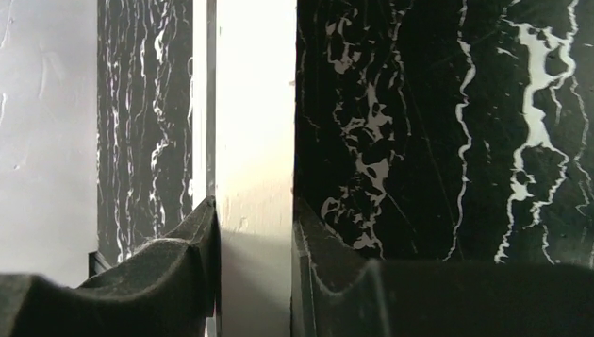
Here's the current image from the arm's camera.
### So how far away from us is point (14, 147) in this picture? I need it in centimetres. Format: JSON
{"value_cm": 64.9}

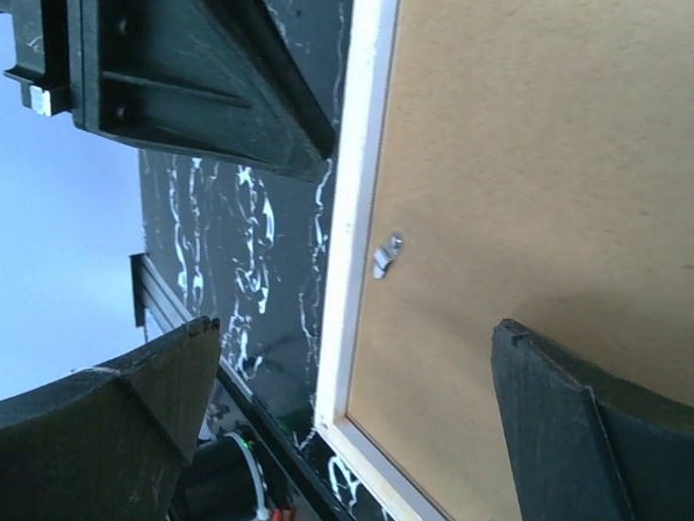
### So how far away from us is point (220, 22) in this picture? I need it in centimetres. Format: JSON
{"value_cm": 16.9}

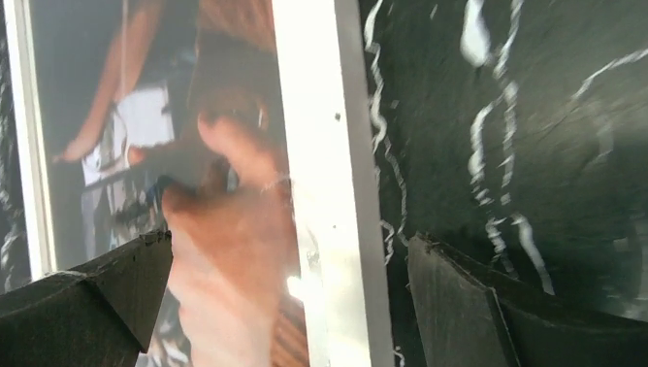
### So how far away from us is point (457, 296) in this picture? I need it in centimetres. Format: JSON
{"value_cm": 10.2}

